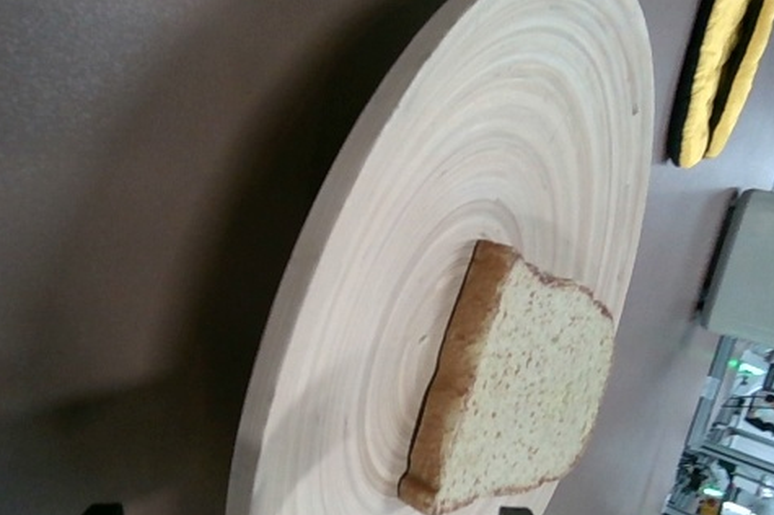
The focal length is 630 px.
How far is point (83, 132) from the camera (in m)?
0.136
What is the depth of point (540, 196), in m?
0.295
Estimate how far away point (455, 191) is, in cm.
23.4
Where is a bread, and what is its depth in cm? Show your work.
Location: (517, 387)
Opposite edges: (482, 495), (551, 278)
Size in pixels = √((551 − 482)² + (495 − 278)²) = 228 px
Actual size ≈ 10.7 cm
Distance from the camera = focal length × actual size ÷ size in pixels = 630 × 10.7 ÷ 228 = 29.6 cm
